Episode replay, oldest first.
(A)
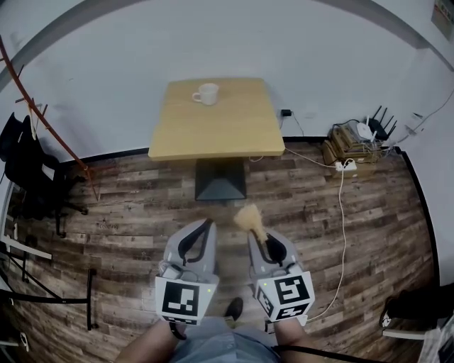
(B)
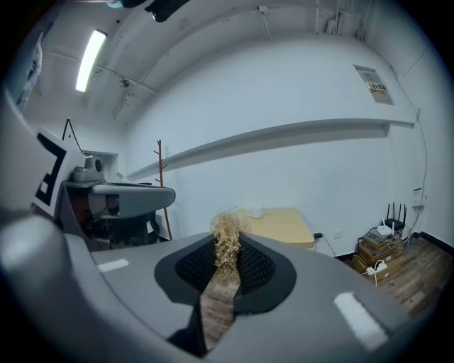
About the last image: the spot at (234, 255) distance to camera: 8.7 cm
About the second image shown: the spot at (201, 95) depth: 111.9 cm
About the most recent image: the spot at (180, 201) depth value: 147.4 cm
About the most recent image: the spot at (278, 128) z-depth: 83.4 cm
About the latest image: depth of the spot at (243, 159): 108.6 cm
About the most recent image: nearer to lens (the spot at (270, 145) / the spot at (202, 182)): the spot at (270, 145)
